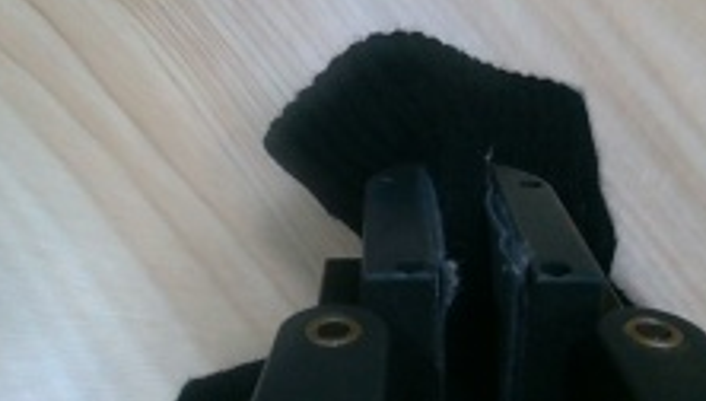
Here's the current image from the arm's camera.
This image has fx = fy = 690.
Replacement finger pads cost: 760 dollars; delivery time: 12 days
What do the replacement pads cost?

760 dollars

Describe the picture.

A dark gripper with two fingers is positioned at a black, ribbed piece of fabric, possibly a sock, on a pale wood-grain surface.

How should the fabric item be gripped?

Pinch a fold of it firmly between both fingers and lift slowly, since it is soft and will sag.

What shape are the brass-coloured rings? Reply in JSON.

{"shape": "round"}

Not the pixel distance, the real one: how far is the black sock at column 434, row 112 from the spot at column 491, row 100? [mm]

10

How far away from the viewer does the spot at column 240, row 253 sit? [mm]

128

What depth would a depth sensor at the camera report for the black sock at column 434, row 112? [mm]

98

